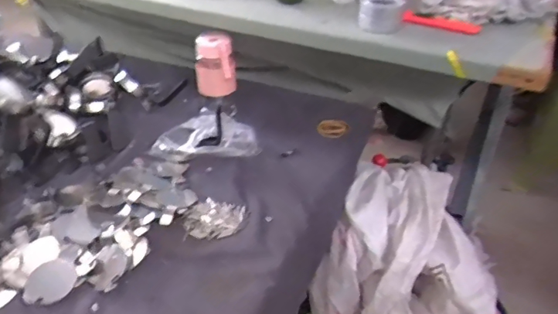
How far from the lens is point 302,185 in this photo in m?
0.680

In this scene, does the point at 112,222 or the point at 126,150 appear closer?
the point at 112,222

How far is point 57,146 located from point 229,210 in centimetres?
29.6

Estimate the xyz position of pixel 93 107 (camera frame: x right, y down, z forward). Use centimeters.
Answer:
(-31.8, -8.4, 79.0)

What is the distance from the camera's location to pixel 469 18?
2.397 ft

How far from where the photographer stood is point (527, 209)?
156.2cm

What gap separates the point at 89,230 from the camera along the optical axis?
583mm

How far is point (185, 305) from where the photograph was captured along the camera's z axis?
1.663 feet

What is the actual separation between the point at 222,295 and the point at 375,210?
37.5cm

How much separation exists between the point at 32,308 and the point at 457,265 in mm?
688

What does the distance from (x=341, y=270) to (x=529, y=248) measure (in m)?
0.671

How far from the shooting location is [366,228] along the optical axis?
780 millimetres

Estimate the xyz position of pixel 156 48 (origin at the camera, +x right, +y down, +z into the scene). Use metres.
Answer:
(-0.290, -0.257, 1.091)

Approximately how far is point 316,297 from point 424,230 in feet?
0.790

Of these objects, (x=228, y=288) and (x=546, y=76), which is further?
(x=546, y=76)

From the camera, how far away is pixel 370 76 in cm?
78.4

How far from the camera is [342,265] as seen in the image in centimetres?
81.2

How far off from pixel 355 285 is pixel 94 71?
0.605m

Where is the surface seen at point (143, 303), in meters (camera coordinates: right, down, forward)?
(-0.153, 0.165, 0.519)

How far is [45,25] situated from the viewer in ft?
3.874

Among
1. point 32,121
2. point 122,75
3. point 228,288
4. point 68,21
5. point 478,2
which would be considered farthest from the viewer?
point 68,21

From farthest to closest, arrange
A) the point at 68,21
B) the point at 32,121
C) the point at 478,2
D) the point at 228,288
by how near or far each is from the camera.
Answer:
the point at 68,21
the point at 478,2
the point at 32,121
the point at 228,288
